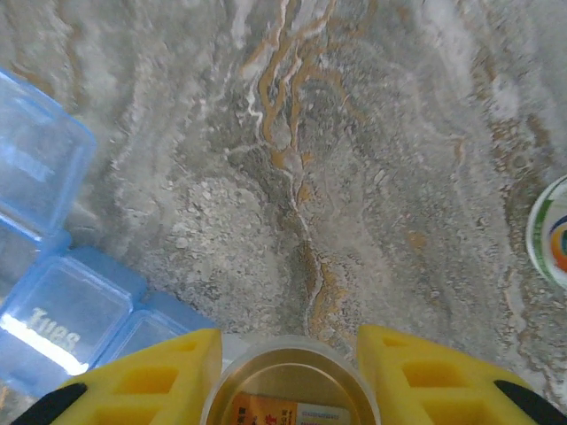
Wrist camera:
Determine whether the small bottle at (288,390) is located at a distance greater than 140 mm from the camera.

No.

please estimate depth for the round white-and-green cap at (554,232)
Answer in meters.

Around 0.127 m.

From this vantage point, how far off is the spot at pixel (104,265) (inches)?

It's 4.3 in away.

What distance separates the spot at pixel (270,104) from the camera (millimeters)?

About 120 mm from the camera.

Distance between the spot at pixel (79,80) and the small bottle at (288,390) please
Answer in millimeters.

Close to 111 mm.

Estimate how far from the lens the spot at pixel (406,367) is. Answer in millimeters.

About 70 mm.

